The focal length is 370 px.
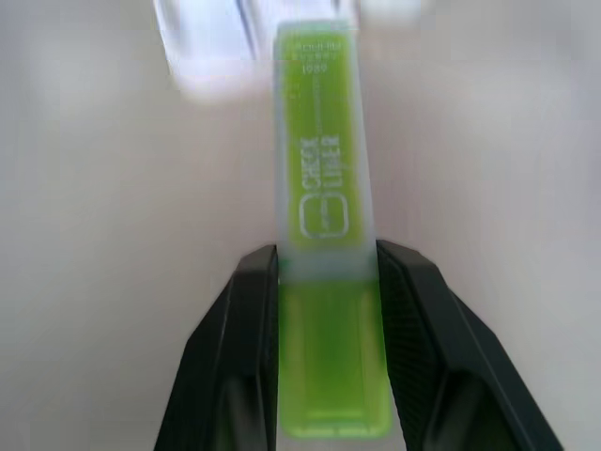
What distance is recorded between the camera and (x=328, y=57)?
104mm

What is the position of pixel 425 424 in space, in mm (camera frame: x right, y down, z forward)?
(23, 34, 63)

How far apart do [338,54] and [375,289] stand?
66 millimetres

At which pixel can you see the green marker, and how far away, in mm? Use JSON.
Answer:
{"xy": [325, 235], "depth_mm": 87}

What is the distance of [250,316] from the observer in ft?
0.211

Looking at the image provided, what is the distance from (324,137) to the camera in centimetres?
9.5

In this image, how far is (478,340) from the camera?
6.1 centimetres

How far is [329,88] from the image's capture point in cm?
10.0

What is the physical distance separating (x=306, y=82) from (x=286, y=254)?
4.9 cm

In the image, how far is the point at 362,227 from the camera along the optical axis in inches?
3.47

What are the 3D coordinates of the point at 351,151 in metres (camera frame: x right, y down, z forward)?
(0.014, -0.019, 0.094)

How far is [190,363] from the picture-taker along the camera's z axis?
6.0 centimetres

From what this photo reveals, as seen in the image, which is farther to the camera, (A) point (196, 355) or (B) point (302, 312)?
(B) point (302, 312)

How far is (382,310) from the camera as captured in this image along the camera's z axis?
3.25 inches

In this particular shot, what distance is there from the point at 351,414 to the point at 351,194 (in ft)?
0.164

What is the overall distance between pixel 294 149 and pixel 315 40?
36 millimetres

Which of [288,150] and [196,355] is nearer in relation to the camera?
[196,355]
